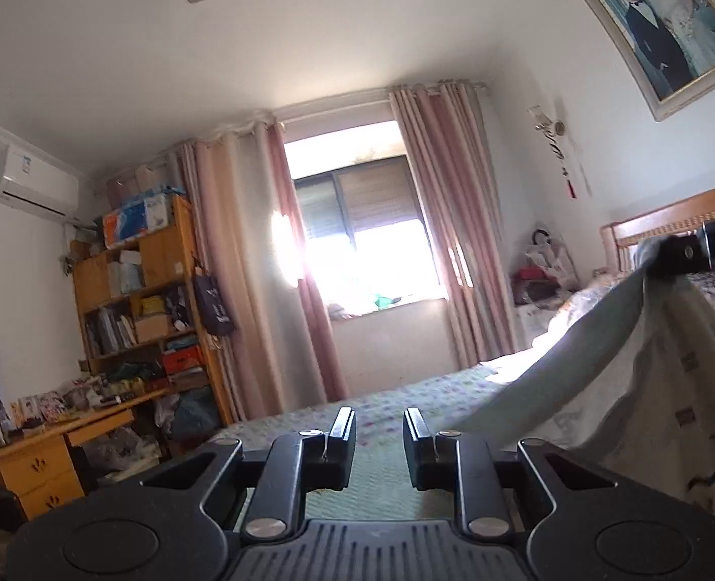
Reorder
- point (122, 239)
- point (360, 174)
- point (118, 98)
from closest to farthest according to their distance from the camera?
point (118, 98) → point (122, 239) → point (360, 174)

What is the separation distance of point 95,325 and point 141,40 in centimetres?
184.6

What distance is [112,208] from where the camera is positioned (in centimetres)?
260.9

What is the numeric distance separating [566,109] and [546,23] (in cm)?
59.5

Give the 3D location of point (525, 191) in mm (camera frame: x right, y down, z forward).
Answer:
(1275, -786, 2670)

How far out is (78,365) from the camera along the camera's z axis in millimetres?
2030

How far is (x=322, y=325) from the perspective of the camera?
2499 millimetres

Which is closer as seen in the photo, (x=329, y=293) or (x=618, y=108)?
(x=618, y=108)

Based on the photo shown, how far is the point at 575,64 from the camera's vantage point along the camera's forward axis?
166.6 cm

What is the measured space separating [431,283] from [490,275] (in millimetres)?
473

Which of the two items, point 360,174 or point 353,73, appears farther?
point 360,174

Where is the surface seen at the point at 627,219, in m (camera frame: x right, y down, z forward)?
(1.354, -0.396, 1.555)

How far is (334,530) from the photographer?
0.056m

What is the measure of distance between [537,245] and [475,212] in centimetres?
50.8

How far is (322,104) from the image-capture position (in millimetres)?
2682

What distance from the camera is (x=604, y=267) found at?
6.452 ft

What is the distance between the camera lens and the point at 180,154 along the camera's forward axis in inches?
103.12

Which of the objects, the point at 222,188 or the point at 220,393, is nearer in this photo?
the point at 220,393

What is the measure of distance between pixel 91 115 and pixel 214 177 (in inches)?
42.20

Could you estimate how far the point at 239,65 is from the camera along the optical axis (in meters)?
2.008

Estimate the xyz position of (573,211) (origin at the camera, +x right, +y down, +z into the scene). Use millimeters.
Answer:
(1398, -548, 2172)

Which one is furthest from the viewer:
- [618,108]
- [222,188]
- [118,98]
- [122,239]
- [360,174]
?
[360,174]

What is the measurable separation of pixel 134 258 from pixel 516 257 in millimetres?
2666
